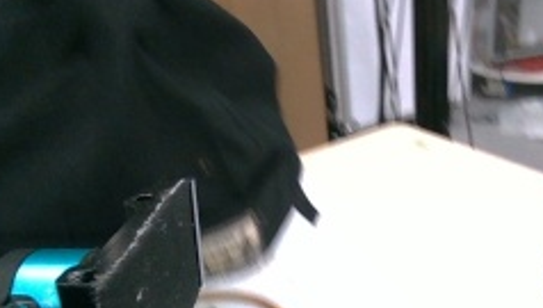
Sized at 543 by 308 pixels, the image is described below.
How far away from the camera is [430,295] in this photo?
38.0 cm

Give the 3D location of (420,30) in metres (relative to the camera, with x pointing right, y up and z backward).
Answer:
(0.447, 0.366, -1.461)

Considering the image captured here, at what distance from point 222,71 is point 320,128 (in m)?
1.95

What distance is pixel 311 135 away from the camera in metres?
2.20

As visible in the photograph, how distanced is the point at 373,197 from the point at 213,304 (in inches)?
8.55

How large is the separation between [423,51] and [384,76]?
0.17m

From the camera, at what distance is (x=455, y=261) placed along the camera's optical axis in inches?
16.27

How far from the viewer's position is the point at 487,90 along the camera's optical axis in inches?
110.86

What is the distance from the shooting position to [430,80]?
4.876 feet

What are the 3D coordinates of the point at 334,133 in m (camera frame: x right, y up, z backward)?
(0.294, 0.093, -2.278)

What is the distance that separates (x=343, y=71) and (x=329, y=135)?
11.58 inches

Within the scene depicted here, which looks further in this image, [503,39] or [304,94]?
[503,39]

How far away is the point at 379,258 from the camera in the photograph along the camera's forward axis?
1.418 ft

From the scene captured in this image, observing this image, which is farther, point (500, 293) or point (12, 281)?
point (500, 293)

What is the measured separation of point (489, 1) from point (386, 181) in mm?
2708

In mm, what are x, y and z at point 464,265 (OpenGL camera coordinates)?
(166, -96, -406)

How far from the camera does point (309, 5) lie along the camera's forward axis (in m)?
2.04

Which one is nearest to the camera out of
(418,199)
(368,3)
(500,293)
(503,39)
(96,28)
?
(96,28)

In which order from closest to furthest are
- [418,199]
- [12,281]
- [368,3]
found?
[12,281] < [418,199] < [368,3]

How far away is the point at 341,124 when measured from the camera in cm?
225.8

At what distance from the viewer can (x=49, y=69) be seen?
24.5 cm

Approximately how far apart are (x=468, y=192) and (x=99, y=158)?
40.4 centimetres
